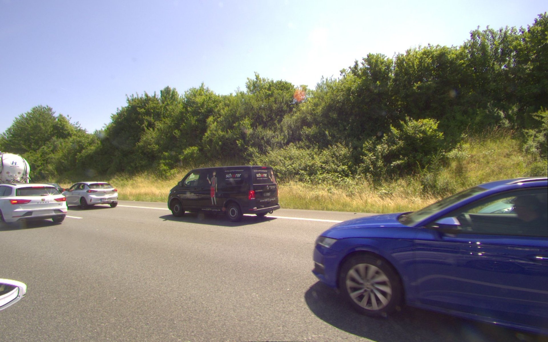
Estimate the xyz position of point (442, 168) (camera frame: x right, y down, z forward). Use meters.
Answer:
(9.84, -0.41, 16.37)

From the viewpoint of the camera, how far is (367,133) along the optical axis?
72.4 ft

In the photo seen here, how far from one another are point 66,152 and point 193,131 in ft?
92.7

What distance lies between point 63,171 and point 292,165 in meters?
44.3

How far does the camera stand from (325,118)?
935 inches

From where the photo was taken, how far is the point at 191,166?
95.0 feet

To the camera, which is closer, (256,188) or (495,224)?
(495,224)

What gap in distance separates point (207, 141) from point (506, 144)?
24.4 meters

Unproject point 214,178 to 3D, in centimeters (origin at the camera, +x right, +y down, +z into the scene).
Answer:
(-223, 8, 1038)

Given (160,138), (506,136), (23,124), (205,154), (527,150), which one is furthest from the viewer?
(23,124)

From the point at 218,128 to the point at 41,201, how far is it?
2081cm

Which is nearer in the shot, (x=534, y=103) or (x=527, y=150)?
(x=527, y=150)

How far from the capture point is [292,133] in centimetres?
2594

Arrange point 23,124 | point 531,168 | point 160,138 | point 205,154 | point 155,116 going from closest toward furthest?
point 531,168 < point 205,154 < point 160,138 < point 155,116 < point 23,124

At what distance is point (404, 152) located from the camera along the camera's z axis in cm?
1684

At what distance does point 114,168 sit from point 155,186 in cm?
1488

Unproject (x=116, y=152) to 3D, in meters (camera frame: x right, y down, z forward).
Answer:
(-20.22, -2.87, 35.92)

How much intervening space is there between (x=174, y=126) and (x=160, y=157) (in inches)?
168

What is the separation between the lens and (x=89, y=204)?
591 inches

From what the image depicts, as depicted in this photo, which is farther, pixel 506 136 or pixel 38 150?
pixel 38 150

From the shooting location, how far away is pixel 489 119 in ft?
59.7

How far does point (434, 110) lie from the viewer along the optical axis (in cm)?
2060

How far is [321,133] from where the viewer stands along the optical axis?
74.3ft
